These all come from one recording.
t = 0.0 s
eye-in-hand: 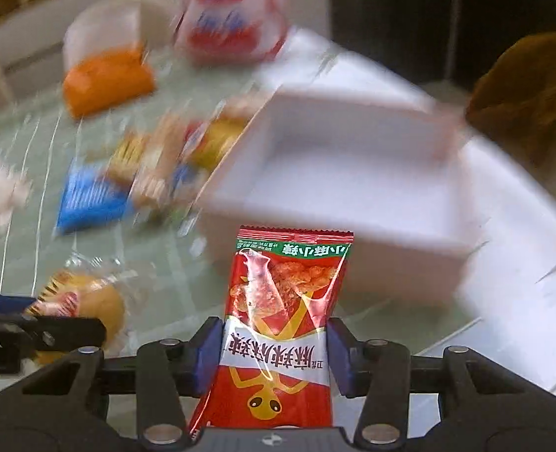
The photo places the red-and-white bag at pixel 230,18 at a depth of 53.4 centimeters.
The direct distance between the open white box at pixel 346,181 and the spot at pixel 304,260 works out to 23.1 centimeters.
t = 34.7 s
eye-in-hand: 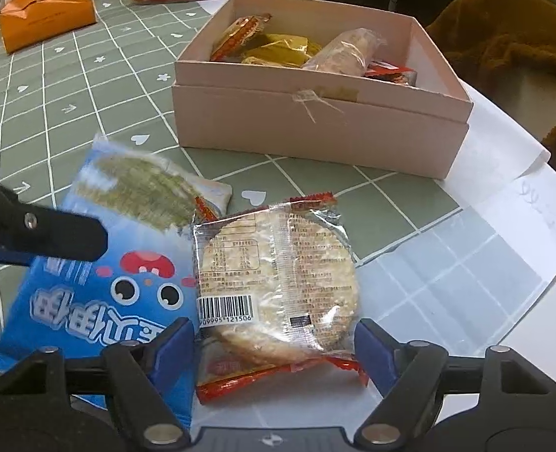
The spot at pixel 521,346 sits 17.2 centimeters from the camera.
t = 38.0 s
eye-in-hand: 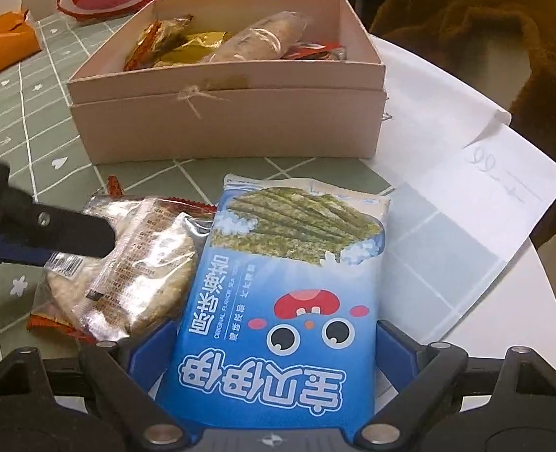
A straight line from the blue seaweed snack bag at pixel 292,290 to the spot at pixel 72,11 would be 61.7 centimeters long.
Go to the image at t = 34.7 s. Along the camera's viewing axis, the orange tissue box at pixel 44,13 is 39.7 centimeters out.
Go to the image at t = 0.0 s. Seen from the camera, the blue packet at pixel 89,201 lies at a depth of 35.5 centimeters.
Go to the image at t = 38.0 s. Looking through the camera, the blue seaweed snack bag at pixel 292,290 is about 13.5 centimeters away.
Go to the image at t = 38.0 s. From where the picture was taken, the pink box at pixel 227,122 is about 21.5 centimeters away.
